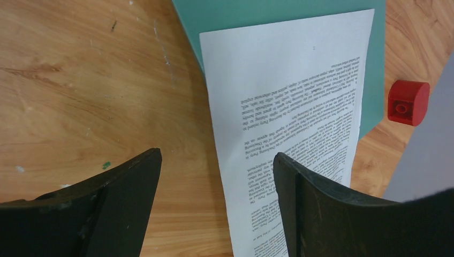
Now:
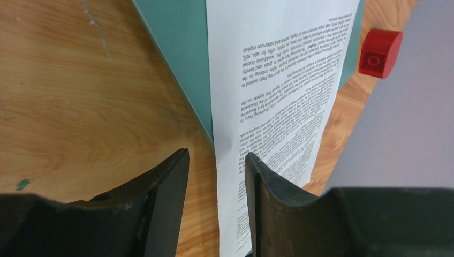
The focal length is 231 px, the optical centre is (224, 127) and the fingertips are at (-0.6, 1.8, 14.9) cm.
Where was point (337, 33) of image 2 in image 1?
[345, 75]
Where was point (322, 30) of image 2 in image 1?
[325, 75]
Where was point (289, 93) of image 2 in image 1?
[298, 133]
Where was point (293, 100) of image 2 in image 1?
[304, 138]
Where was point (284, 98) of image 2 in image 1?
[291, 137]
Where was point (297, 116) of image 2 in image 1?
[312, 153]
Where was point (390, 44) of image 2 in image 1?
[416, 93]
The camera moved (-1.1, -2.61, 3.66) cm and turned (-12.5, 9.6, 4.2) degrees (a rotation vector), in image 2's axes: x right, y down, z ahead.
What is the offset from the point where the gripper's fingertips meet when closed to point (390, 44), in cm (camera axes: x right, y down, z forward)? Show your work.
Same point in image 1: (416, 93)
Lens distortion: small
Corrected for the turn = (416, 93) rotated by (12.5, -9.6, -4.2) degrees = (363, 34)
Parallax in x = 363 - 390 = -27 px
Pixels from centre = 363 - 224 = 139 px
Depth = (focal length * move right - pixels from centre * move ahead) / parallax = (231 * (-1.1) - 139 * 3.66) / (-27) = (-254.1 - 508.74) / (-27) = -762.84 / (-27) = 28.3 cm
Right of the camera: about 20.7 cm
Down from the camera: about -10.3 cm
Offset = (right, down, depth) - fingertips = (20.7, -10.3, 28.3) - (-0.6, 1.8, 14.9) = (21.3, -12.1, 13.4) cm
Between the fingers? no
